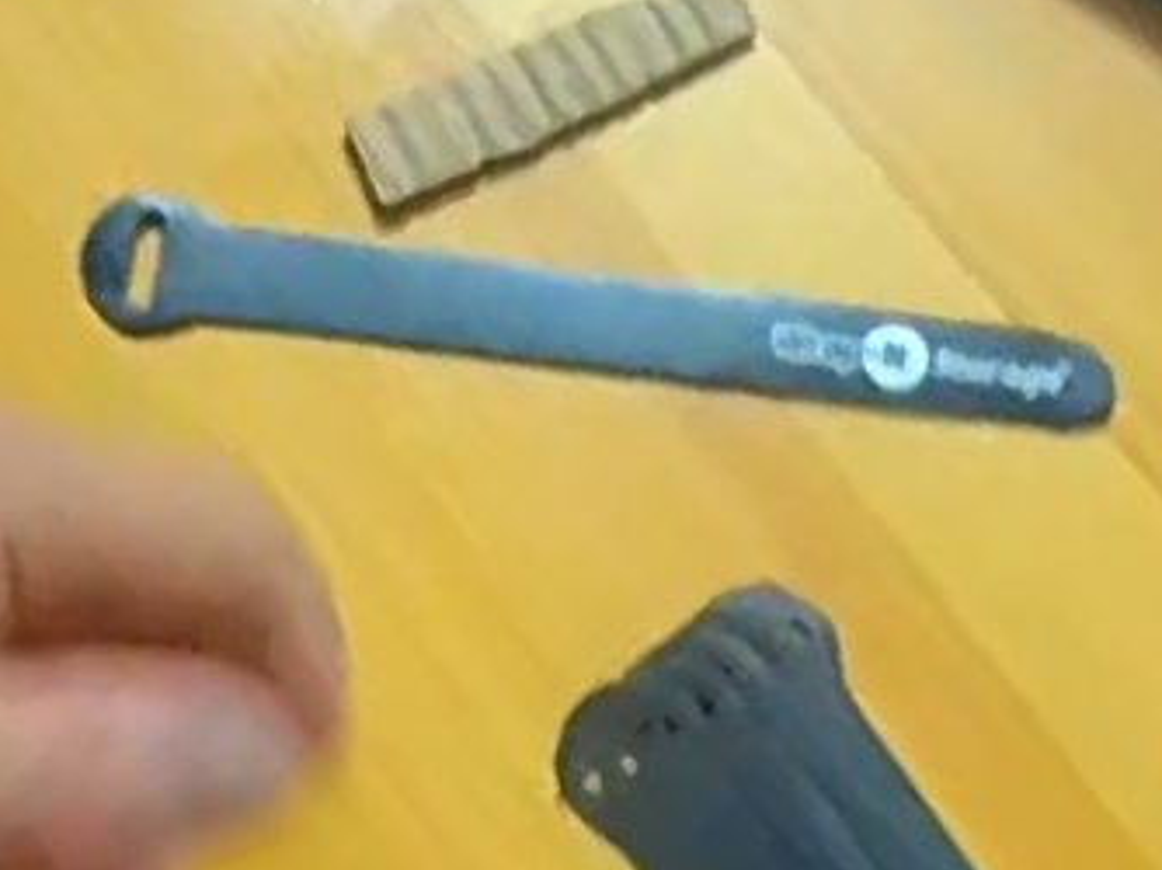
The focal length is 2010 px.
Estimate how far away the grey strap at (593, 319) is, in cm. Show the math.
Endpoints: (80, 260), (1106, 365)
Physical size ≈ 20.2 cm
Size in the image = √((1106 − 80)² + (365 − 260)²) = 1031 px
Distance from the camera = focal length × physical size / size in the image = 2010 × 20.2 / 1031 = 39.4 cm
